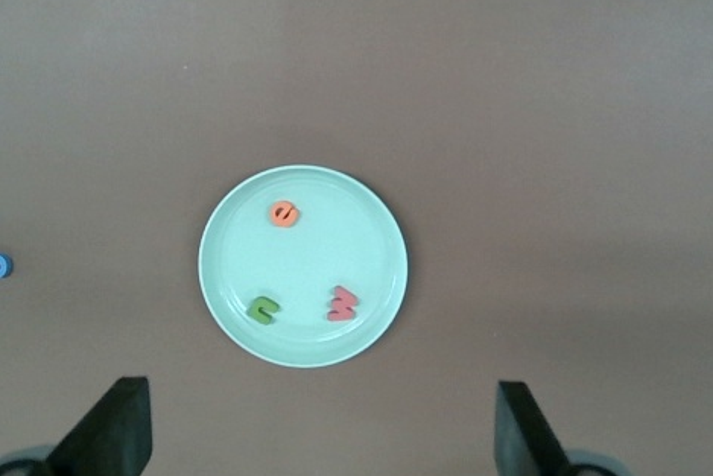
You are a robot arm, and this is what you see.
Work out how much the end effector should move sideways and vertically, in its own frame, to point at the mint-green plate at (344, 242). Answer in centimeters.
left: 0.7; down: 4.8
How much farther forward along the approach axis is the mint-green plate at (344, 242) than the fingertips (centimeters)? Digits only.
40.6
